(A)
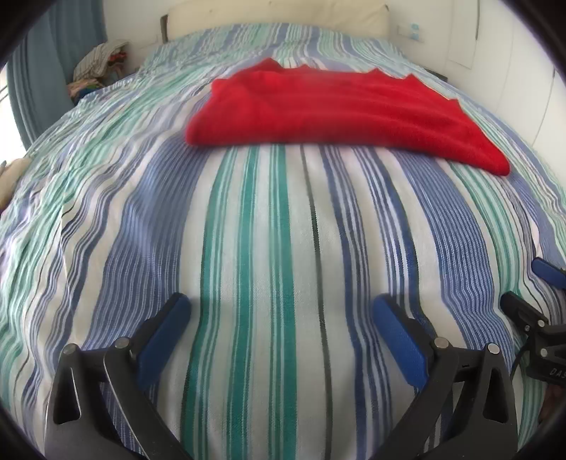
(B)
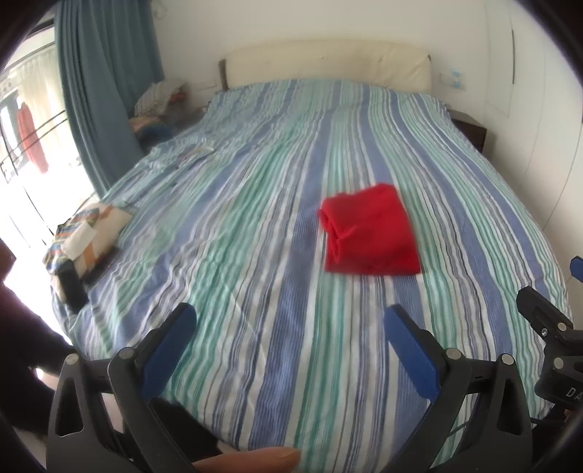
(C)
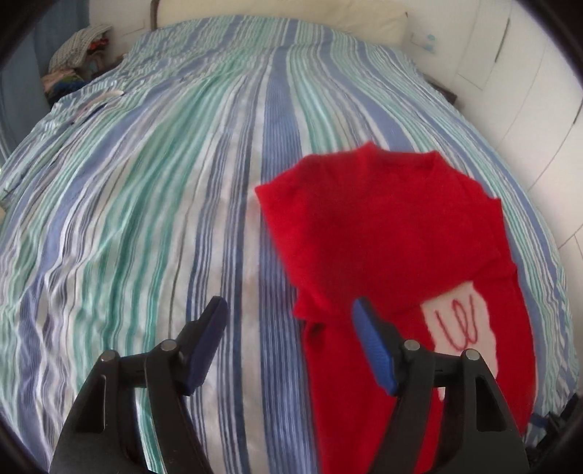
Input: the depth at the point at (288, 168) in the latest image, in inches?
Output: ~10 in
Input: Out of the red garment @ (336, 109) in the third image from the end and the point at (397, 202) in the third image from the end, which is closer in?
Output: the point at (397, 202) in the third image from the end
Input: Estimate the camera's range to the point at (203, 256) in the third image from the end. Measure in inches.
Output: ~4 in
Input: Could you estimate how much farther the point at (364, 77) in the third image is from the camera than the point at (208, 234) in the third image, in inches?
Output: ~16 in
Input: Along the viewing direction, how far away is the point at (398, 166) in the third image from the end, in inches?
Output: ~6 in
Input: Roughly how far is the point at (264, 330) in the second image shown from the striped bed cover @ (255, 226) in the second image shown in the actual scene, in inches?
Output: ~10 in
